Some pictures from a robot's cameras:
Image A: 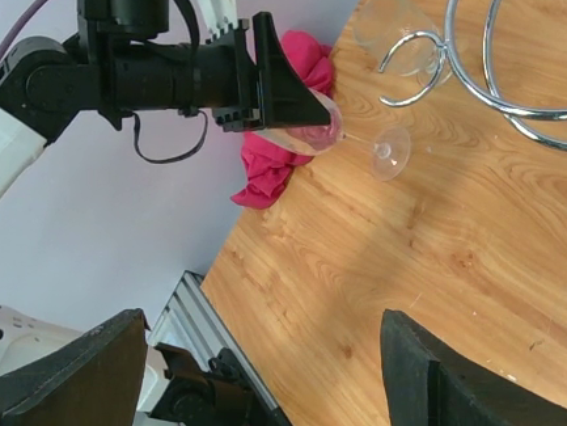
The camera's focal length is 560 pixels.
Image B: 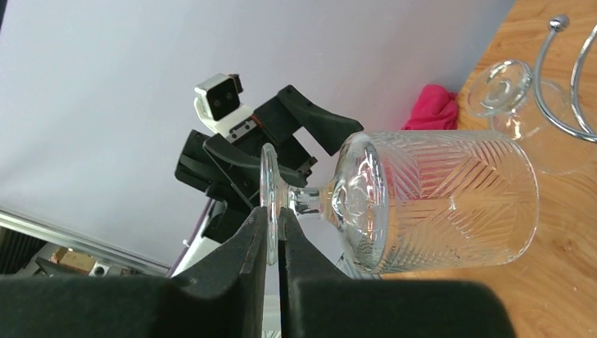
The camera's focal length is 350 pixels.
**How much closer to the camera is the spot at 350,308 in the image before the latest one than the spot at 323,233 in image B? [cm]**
30.3

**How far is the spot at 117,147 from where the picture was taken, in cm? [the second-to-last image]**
83.5

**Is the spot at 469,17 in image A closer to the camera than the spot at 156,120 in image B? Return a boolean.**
true

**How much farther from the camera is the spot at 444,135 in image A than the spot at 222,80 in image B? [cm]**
24.3

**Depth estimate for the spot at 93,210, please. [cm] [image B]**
84.6

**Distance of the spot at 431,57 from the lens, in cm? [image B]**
82.8

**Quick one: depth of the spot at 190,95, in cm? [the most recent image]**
78.5

